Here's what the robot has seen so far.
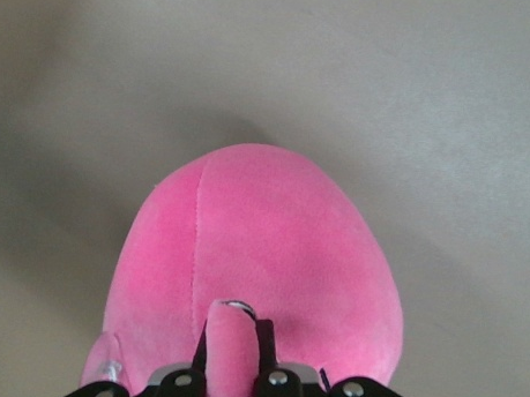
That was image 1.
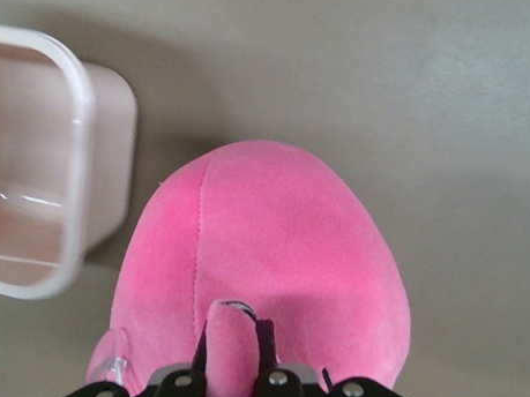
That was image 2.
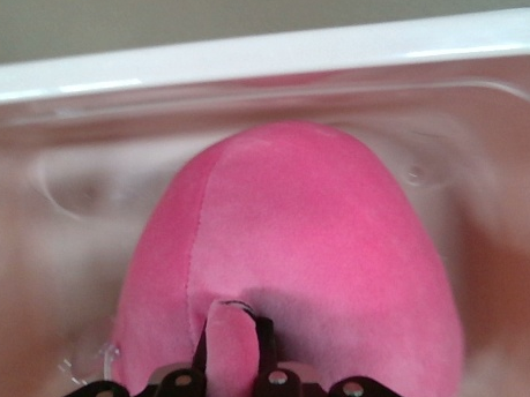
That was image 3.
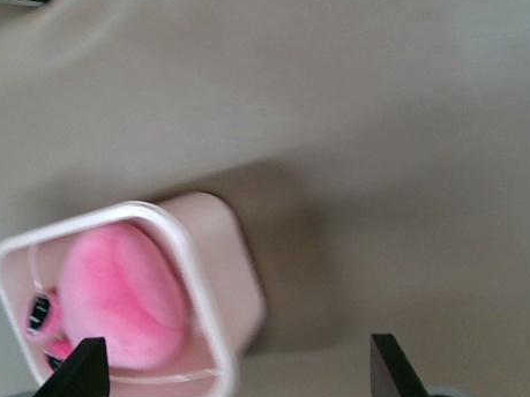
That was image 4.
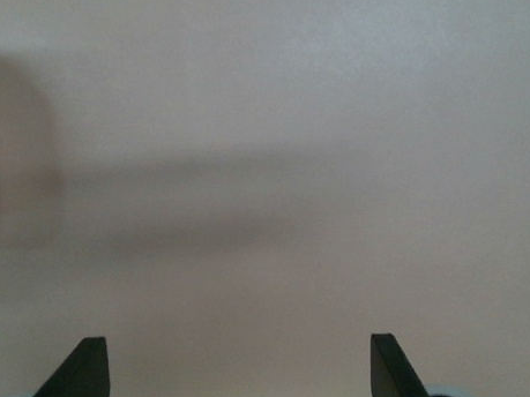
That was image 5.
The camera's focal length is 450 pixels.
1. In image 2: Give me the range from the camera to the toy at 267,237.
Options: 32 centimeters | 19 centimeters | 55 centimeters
19 centimeters
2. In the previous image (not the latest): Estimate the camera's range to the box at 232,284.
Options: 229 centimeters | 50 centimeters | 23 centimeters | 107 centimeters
50 centimeters
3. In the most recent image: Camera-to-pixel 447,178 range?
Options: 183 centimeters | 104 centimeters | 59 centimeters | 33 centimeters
59 centimeters
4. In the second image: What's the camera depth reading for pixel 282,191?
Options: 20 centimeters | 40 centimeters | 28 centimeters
20 centimeters
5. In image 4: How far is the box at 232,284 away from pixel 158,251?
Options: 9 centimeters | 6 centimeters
9 centimeters
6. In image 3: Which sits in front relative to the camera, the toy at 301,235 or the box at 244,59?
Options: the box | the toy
the box
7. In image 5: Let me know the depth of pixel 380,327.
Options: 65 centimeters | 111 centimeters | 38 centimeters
65 centimeters
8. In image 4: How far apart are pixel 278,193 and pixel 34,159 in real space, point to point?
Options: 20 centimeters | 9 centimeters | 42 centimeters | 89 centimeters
42 centimeters
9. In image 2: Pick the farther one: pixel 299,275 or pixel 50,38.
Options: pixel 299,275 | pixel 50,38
pixel 50,38
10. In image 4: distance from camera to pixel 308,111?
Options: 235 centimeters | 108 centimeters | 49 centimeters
49 centimeters
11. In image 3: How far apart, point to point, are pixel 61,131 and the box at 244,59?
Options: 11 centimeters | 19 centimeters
19 centimeters
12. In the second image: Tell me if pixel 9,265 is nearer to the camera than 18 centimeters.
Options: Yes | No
No
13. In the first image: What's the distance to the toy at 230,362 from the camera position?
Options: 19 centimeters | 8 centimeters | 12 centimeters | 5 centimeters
12 centimeters
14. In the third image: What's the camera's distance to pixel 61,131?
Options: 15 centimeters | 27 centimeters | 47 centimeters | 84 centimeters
27 centimeters
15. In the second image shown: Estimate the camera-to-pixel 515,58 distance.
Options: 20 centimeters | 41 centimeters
41 centimeters
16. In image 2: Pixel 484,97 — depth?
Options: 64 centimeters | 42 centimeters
42 centimeters
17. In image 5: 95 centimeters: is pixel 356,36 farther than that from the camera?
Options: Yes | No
No
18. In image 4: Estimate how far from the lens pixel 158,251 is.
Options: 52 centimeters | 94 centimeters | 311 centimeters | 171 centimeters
52 centimeters
